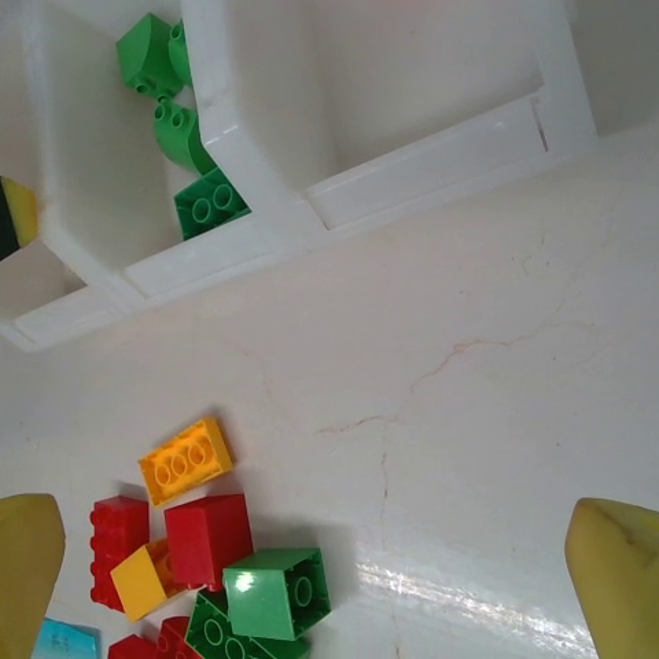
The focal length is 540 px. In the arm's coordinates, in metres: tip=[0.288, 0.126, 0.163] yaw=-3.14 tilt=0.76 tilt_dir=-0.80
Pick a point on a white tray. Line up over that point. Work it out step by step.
White tray: pixel (420, 170)
Going straight down, the gripper lands at: (516, 428)
Gap right in the image ≈ -0.024 m
Gap up in the image ≈ 0.099 m
Image right, in the arm's axes = (cos(yaw), sin(yaw)) = (cos(-3.14), sin(-3.14)) = (-1.000, -0.002)
Image up, in the arm's axes = (-sin(yaw), cos(yaw)) = (0.002, -1.000)
Move = gap right × image right + gap up × image up = -0.024 × (-1.000, -0.002) + 0.099 × (0.002, -1.000) = (0.024, -0.099) m
Target = tip + move = (0.288, 0.126) + (0.024, -0.099) = (0.312, 0.027) m
Length of the move = √(0.024² + (-0.099)²) = 0.102 m
Lined up before moving (within 0.02 m)? 0.102 ≥ 0.02, so no
